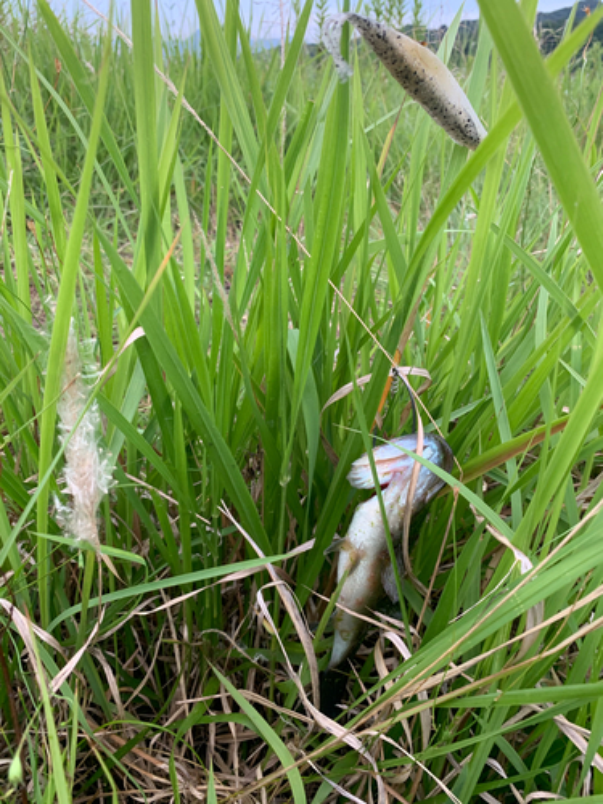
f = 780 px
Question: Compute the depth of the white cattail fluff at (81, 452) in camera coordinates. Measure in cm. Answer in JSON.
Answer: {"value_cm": 39.1}

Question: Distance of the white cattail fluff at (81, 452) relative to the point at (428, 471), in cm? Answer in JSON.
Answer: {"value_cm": 20.5}

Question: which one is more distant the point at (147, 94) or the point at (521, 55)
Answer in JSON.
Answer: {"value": "point at (147, 94)"}

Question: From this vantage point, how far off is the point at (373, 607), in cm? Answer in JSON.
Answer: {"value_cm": 50.7}

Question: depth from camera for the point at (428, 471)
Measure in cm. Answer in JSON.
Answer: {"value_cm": 47.2}

